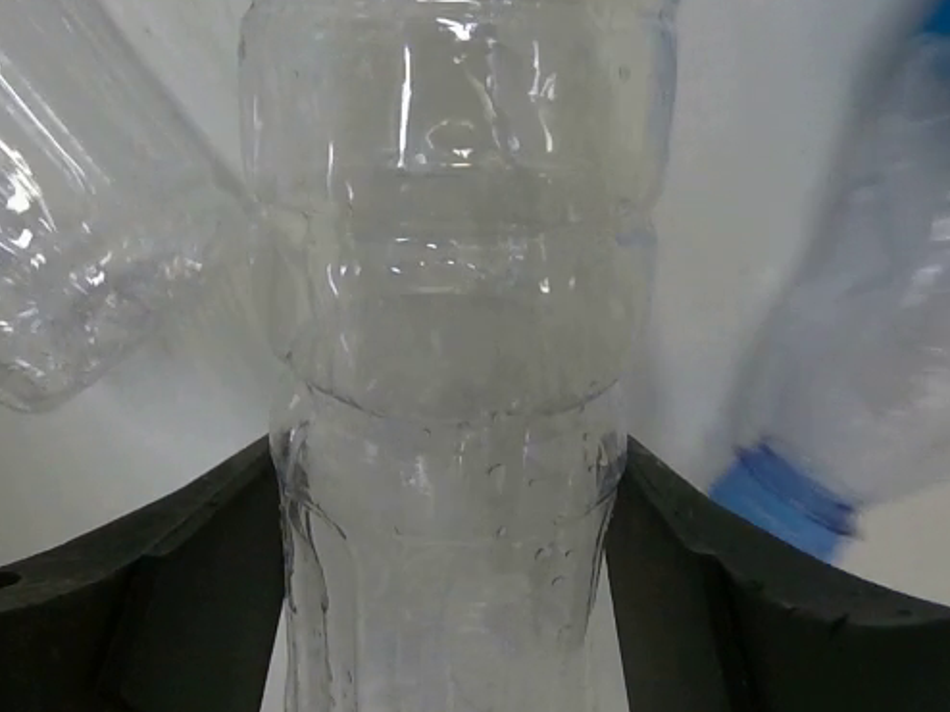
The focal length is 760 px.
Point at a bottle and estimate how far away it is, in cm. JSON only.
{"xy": [458, 520], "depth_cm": 19.6}
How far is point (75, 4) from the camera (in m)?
0.17
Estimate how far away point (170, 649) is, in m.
0.09
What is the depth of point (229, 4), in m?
0.17
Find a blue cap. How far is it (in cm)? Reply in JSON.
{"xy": [762, 489], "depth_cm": 17.6}
